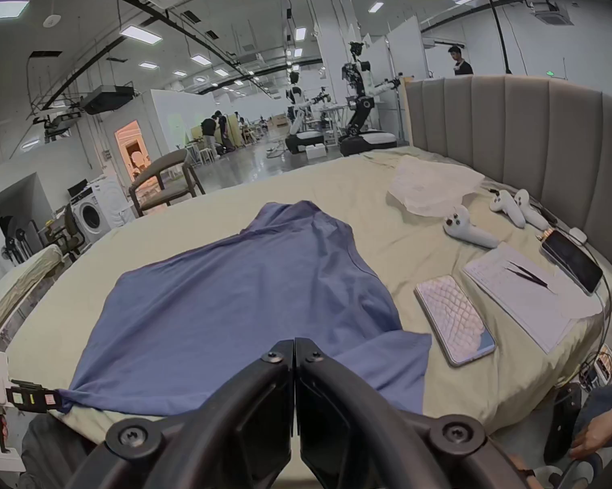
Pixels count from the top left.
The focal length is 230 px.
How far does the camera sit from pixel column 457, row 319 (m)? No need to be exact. 0.27
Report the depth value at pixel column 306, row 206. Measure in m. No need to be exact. 0.63
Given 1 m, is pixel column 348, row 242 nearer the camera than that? yes
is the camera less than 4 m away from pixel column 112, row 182 yes
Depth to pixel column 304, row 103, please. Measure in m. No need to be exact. 3.55
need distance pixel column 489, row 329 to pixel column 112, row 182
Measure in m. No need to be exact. 3.74
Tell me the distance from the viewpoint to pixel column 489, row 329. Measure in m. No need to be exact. 0.24
